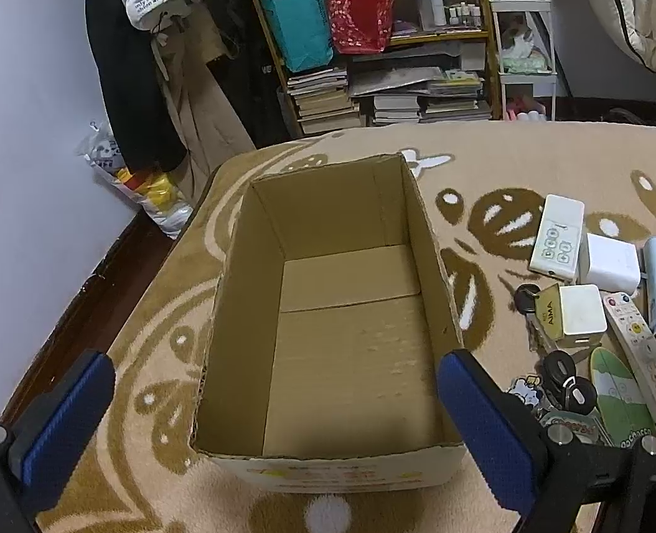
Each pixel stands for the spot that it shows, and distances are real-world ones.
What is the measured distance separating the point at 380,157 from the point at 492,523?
0.302 metres

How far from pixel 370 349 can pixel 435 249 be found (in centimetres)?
12.0

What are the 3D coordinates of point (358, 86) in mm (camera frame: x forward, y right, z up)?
(1122, 110, 564)

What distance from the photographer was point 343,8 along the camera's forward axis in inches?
34.30

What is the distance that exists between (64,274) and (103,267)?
154 mm

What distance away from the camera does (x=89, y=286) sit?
106.6cm

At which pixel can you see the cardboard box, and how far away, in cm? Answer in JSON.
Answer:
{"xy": [332, 315], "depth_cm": 35.3}

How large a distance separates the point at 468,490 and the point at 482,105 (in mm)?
1203

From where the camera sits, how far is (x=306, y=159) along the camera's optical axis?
0.592 metres

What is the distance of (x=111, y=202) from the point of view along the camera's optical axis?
3.799 ft

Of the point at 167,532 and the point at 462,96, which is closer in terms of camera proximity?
the point at 167,532

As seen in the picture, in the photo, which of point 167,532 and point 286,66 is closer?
point 167,532

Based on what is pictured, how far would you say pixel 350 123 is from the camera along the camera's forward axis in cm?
118.7

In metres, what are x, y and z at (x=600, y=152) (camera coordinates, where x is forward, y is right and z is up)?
(0.438, 0.405, 0.153)

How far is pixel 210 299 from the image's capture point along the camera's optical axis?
16.62 inches

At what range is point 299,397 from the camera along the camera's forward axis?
0.301 meters

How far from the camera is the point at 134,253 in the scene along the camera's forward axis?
124.5 cm

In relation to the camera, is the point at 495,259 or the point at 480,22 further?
the point at 480,22
